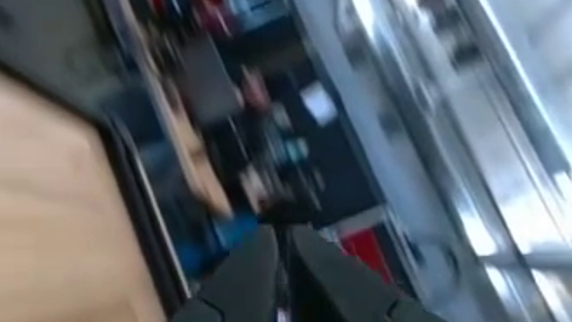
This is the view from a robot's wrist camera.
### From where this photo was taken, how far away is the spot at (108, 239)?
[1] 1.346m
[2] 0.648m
[2] 0.648m

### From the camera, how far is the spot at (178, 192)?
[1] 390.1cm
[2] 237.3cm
[2] 237.3cm

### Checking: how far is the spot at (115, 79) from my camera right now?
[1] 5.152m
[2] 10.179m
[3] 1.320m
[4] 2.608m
[4] 2.608m

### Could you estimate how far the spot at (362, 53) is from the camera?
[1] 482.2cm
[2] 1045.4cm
[1] 482.2cm

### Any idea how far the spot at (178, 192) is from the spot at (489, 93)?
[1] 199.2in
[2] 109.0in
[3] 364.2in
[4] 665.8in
[2] 109.0in

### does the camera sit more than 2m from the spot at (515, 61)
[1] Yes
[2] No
[1] Yes

